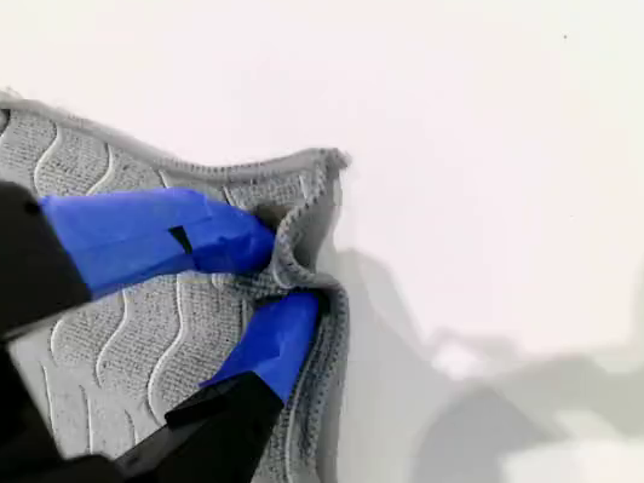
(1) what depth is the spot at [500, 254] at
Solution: 12.3cm
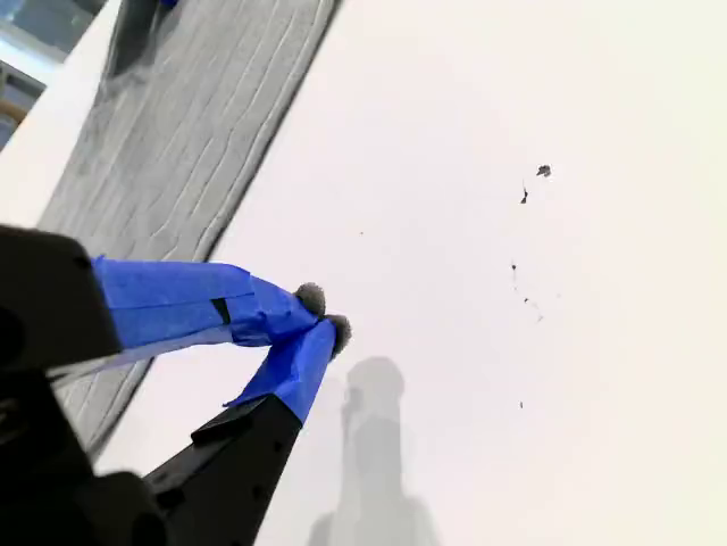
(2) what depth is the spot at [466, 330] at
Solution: 15.1cm
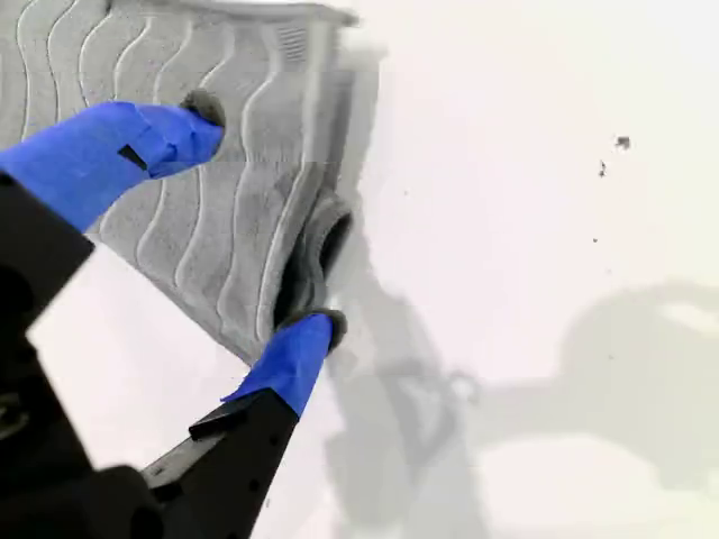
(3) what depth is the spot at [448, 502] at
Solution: 17.3cm
